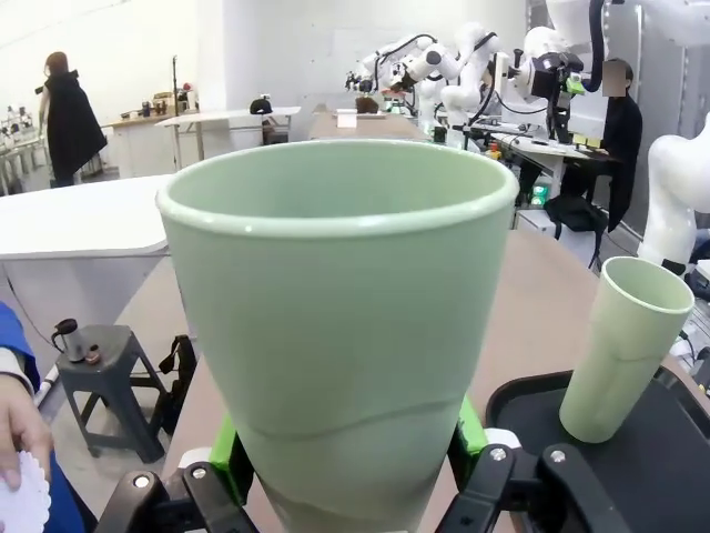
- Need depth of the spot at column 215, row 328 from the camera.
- It's about 2.6 in away.
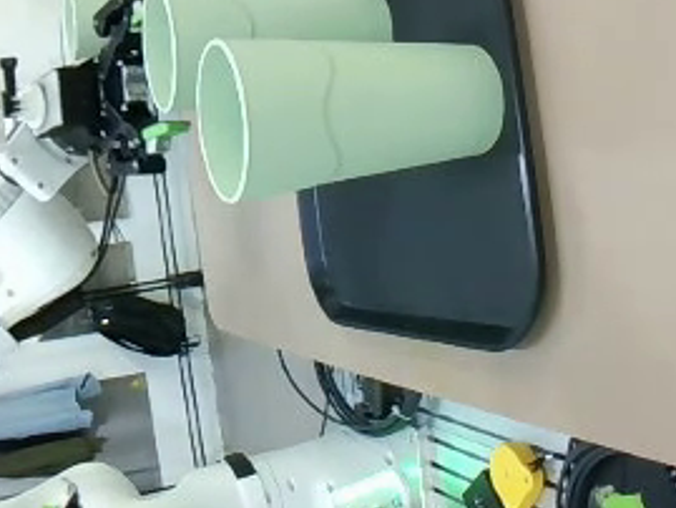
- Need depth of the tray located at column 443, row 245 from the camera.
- It's about 23.3 in away.
